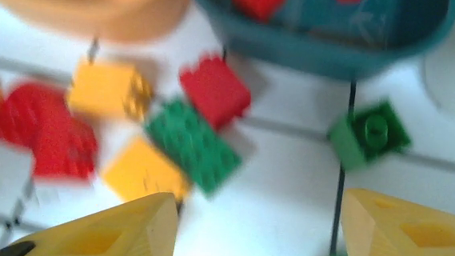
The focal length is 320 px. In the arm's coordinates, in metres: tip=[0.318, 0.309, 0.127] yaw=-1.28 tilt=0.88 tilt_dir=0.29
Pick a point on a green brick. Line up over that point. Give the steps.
Green brick: at (179, 132)
Spot straight below the gripper: (256, 221)
Offset right in the picture ≈ -0.047 m
Offset up in the picture ≈ 0.052 m
Picture right, in the arm's axes = (cos(yaw), sin(yaw)) = (cos(-1.28), sin(-1.28)) = (0.287, -0.958)
Picture up, in the arm's axes = (-sin(yaw), cos(yaw)) = (0.958, 0.287)
Move = offset right * picture right + offset up * picture up = -0.047 * (0.287, -0.958) + 0.052 * (0.958, 0.287) = (0.036, 0.060) m
Target = tip + move = (0.318, 0.309) + (0.036, 0.060) = (0.354, 0.369) m
Length of the move = sqrt(0.036^2 + 0.060^2) = 0.070 m
Lined up already (within 0.02 m)? 0.070 >= 0.02, so no
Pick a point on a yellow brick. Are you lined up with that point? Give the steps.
Yellow brick: at (113, 90)
Spot straight below the gripper: (256, 221)
Offset right in the picture ≈ -0.088 m
Offset up in the picture ≈ 0.075 m
Picture right, in the arm's axes = (cos(yaw), sin(yaw)) = (cos(-1.28), sin(-1.28)) = (0.287, -0.958)
Picture up, in the arm's axes = (-sin(yaw), cos(yaw)) = (0.958, 0.287)
Move = offset right * picture right + offset up * picture up = -0.088 * (0.287, -0.958) + 0.075 * (0.958, 0.287) = (0.047, 0.106) m
Target = tip + move = (0.318, 0.309) + (0.047, 0.106) = (0.365, 0.415) m
Length of the move = sqrt(0.047^2 + 0.106^2) = 0.116 m
Lined up (within 0.02 m)? 0.116 >= 0.02, so no
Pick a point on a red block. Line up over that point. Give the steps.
Red block: at (216, 92)
Spot straight below the gripper: (256, 221)
Offset right in the picture ≈ -0.024 m
Offset up in the picture ≈ 0.074 m
Picture right, in the arm's axes = (cos(yaw), sin(yaw)) = (cos(-1.28), sin(-1.28)) = (0.287, -0.958)
Picture up, in the arm's axes = (-sin(yaw), cos(yaw)) = (0.958, 0.287)
Move = offset right * picture right + offset up * picture up = -0.024 * (0.287, -0.958) + 0.074 * (0.958, 0.287) = (0.064, 0.044) m
Target = tip + move = (0.318, 0.309) + (0.064, 0.044) = (0.382, 0.353) m
Length of the move = sqrt(0.064^2 + 0.044^2) = 0.078 m
Lined up already (within 0.02 m)? 0.078 >= 0.02, so no
